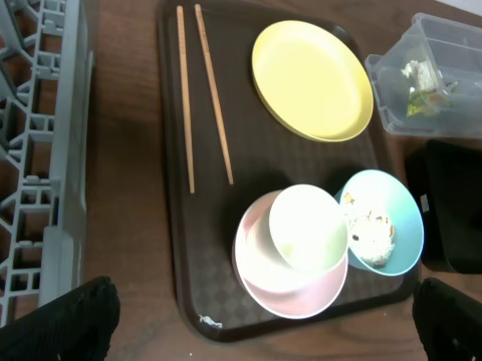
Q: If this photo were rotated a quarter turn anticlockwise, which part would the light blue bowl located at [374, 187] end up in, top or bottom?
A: top
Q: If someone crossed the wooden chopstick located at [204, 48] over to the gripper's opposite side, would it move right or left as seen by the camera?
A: right
